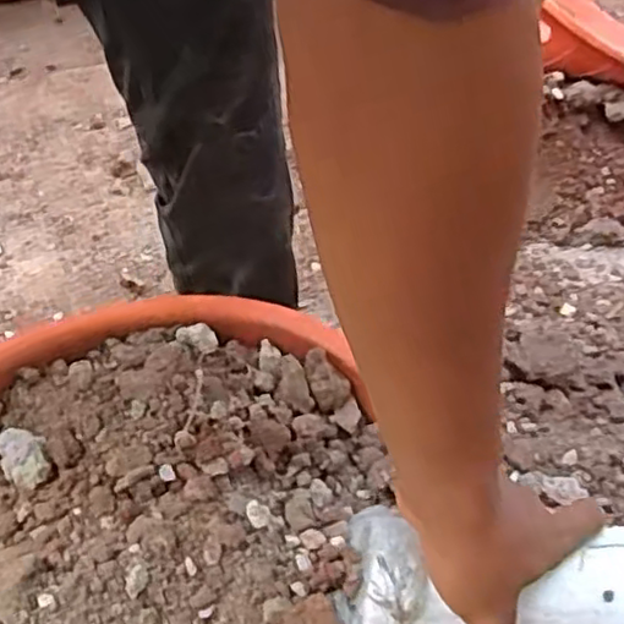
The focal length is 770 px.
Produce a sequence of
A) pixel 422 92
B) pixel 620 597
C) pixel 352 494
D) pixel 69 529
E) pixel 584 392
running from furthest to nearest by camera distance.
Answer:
pixel 584 392
pixel 352 494
pixel 69 529
pixel 620 597
pixel 422 92

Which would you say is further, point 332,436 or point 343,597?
point 332,436

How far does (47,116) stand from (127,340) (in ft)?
2.374

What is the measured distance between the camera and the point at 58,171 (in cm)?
110.4

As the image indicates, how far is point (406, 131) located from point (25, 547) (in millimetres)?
368

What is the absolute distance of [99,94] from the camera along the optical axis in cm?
123.5

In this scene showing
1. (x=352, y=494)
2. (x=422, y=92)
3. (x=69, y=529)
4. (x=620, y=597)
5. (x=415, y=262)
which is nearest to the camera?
(x=422, y=92)

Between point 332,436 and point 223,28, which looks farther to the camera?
point 332,436

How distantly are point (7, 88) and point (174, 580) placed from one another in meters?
1.013

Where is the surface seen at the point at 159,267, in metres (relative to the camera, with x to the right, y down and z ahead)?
(-0.190, -0.055, 0.956)

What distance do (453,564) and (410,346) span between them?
13.4cm

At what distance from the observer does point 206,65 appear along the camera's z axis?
1.614 feet

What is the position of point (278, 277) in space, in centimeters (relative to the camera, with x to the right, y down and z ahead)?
(-3.0, -2.9, 66.3)

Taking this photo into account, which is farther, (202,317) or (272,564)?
(202,317)

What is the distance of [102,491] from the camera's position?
50.7cm

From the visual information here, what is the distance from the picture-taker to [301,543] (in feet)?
1.651

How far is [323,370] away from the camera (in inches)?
23.66

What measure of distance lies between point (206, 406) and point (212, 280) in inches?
6.29

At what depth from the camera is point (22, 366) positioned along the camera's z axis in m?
0.569

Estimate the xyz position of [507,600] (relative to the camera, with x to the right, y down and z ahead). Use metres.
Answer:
(0.103, 0.154, 0.414)

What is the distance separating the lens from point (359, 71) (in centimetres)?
27.4

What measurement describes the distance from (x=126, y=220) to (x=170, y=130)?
530 millimetres

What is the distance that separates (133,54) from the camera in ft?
1.651
